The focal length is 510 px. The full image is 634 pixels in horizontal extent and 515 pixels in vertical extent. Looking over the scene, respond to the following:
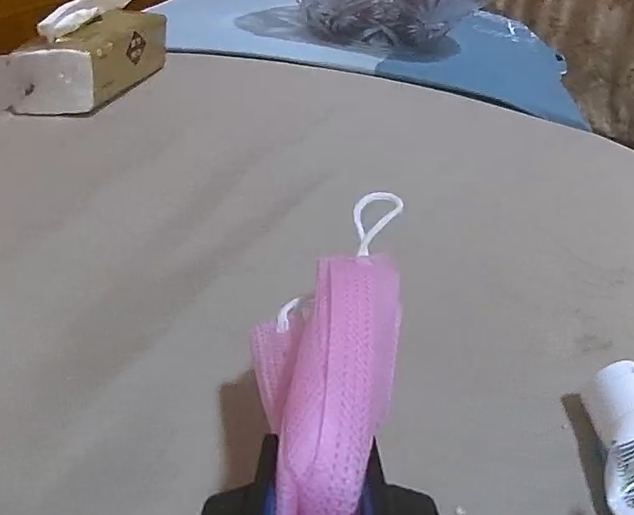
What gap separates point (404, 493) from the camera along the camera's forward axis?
90mm

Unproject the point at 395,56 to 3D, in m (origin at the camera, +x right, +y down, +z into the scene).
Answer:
(0.080, -0.211, 0.502)

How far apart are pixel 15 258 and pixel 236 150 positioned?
0.490 ft

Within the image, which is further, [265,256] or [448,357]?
[265,256]

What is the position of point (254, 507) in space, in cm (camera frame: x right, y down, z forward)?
(-1.2, 4.6, 8.6)

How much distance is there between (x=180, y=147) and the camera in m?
0.314

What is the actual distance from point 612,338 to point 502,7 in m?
2.220

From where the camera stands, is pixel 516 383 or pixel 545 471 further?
pixel 516 383

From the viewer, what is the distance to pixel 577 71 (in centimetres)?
188.3

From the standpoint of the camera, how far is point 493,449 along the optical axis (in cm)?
16.5

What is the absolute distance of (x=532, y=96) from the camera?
0.479m

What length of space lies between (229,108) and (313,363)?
0.296 metres

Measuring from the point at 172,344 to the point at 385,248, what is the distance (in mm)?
113

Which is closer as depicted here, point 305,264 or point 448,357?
point 448,357

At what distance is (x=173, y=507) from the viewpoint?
139 millimetres

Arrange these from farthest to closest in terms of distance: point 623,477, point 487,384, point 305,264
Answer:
point 305,264 → point 487,384 → point 623,477

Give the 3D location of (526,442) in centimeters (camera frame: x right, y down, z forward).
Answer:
(7.7, 6.6, 16.8)

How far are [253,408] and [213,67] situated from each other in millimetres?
361

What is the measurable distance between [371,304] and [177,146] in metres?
0.233

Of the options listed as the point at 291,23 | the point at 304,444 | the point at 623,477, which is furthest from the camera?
the point at 291,23

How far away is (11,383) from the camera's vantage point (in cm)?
16.7

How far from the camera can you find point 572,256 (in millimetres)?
262

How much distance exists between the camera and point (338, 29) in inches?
20.46
